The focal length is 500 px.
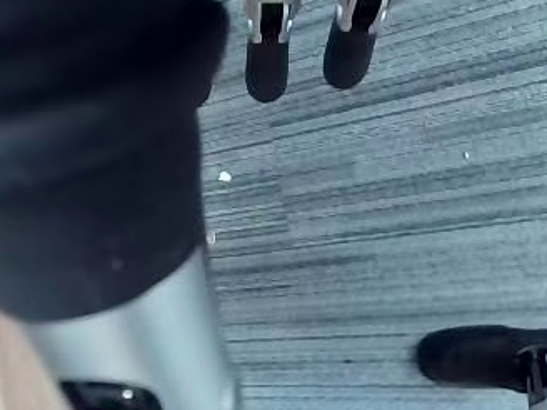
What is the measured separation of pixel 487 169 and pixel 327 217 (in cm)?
17.1

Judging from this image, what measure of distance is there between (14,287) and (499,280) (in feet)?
1.911

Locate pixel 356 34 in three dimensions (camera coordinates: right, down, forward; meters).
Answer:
(0.026, -0.055, 0.168)

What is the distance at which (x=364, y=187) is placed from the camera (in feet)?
1.936

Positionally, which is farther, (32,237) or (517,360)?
(517,360)

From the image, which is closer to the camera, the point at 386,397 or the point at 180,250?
the point at 180,250

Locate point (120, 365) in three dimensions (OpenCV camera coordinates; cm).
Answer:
(-1.9, 2.0, 5.9)

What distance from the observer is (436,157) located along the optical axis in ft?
1.860

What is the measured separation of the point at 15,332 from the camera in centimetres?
66.1

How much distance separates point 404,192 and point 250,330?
25.6 cm

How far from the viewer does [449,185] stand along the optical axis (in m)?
0.568

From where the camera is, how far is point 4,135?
45mm

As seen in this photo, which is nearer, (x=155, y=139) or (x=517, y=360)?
(x=155, y=139)

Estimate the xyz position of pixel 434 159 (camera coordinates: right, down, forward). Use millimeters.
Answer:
(168, -49, 568)

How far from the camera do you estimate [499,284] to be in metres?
0.568

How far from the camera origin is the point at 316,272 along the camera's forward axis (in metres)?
0.618

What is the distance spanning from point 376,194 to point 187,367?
0.539 meters

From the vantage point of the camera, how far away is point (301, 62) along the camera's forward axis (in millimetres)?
591

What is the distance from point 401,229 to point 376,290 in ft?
0.254

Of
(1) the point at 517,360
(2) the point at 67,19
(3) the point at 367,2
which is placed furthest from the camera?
(1) the point at 517,360

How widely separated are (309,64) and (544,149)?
0.831 feet

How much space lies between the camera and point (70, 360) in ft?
0.191

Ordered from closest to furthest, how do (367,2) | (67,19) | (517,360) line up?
1. (67,19)
2. (367,2)
3. (517,360)
